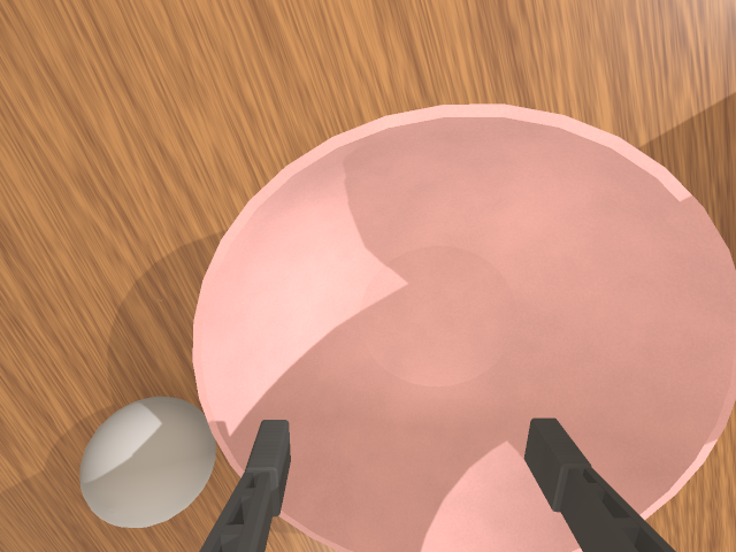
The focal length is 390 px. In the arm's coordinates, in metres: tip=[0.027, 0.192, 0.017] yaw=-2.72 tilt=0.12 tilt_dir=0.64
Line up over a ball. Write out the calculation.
Ball: pixel (147, 462)
Where the gripper would land: (407, 336)
Gap right in the image: about -0.106 m
Gap up in the image: about -0.042 m
Image right, in the arm's axes = (cos(yaw), sin(yaw)) = (cos(-2.72), sin(-2.72)) = (-0.912, -0.409)
Image up, in the arm's axes = (-sin(yaw), cos(yaw)) = (0.409, -0.912)
Move = gap right * image right + gap up * image up = -0.106 * (-0.912, -0.409) + (-0.042) * (0.409, -0.912) = (0.079, 0.082) m
New position = tip + move = (0.027, 0.192) + (0.079, 0.082) = (0.106, 0.274) m
Distance to move = sqrt(0.079^2 + 0.082^2) = 0.114 m
Lined up before the move (within 0.02 m)? 0.114 >= 0.02, so no
